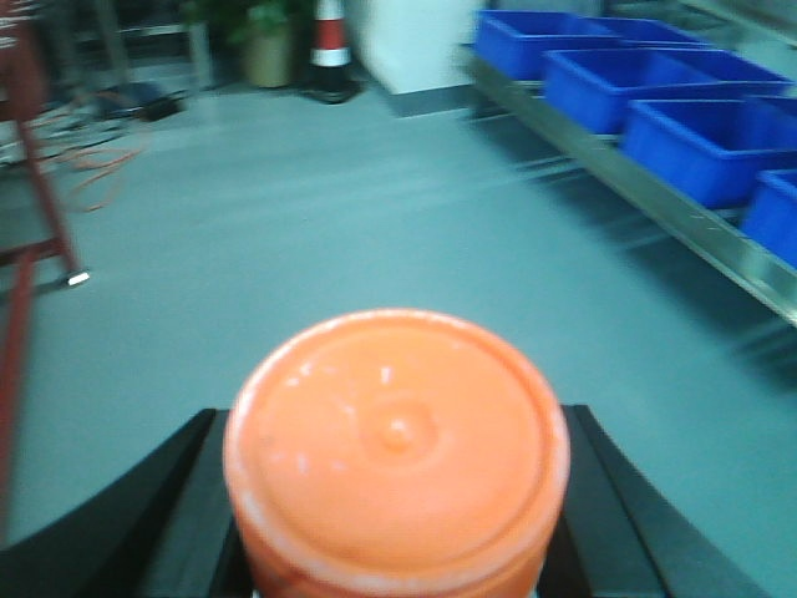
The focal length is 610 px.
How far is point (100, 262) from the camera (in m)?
1.990
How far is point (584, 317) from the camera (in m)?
1.779
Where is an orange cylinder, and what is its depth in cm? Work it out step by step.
Position in the image: (396, 467)
Endpoints: (223, 453), (568, 453)
Apparent size = 568 − 223 = 345 px
Actual size ≈ 5.1 cm
Depth = focal length × actual size / apparent size = 610 × 5.1 / 345 = 9.0 cm
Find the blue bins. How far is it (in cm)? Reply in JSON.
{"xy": [697, 142], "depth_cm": 154.6}
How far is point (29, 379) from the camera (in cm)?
159.9
